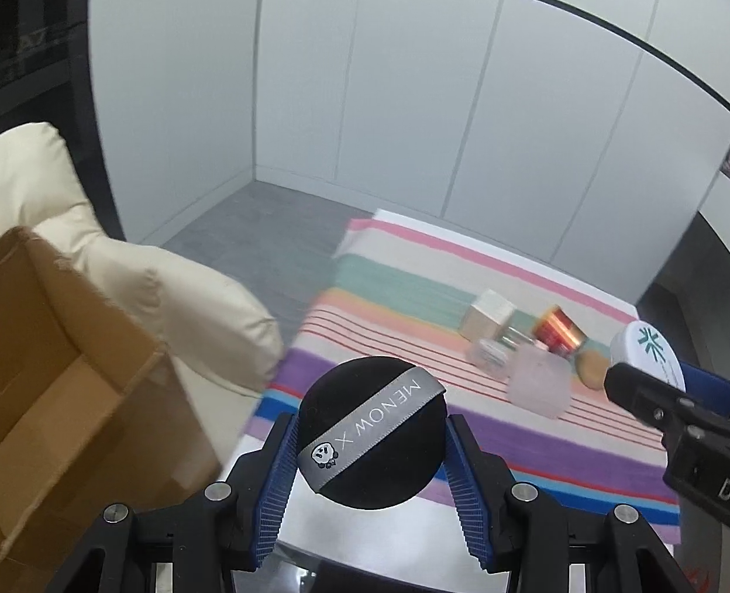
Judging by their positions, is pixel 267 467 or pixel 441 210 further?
pixel 441 210

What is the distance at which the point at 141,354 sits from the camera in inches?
8.15

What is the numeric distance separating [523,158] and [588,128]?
0.878ft

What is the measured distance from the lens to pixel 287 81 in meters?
1.249

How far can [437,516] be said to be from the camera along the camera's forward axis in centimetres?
28.1

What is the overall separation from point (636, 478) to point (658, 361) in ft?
1.079

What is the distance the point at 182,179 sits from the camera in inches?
46.74

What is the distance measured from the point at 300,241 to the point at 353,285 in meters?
0.876

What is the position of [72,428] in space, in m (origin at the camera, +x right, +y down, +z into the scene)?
(-0.354, 0.147, 0.304)

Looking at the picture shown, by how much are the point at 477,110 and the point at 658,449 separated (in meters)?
1.116

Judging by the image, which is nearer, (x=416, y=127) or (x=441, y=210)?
(x=416, y=127)

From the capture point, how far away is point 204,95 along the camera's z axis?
108.1cm

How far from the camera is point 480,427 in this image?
1.167ft

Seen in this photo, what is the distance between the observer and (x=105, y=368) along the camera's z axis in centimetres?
32.7

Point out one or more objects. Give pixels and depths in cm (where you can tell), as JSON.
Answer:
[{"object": "cream armchair", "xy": [184, 300], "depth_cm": 36.1}, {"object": "open brown cardboard box", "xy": [20, 405]}, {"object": "small clear jar", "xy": [491, 354]}, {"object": "round black powder puff", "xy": [365, 405], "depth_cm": 11.4}]

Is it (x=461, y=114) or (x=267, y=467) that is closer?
(x=267, y=467)

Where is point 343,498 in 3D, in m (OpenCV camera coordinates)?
(-0.007, 0.065, 0.102)

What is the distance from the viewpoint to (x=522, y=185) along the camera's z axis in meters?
1.168
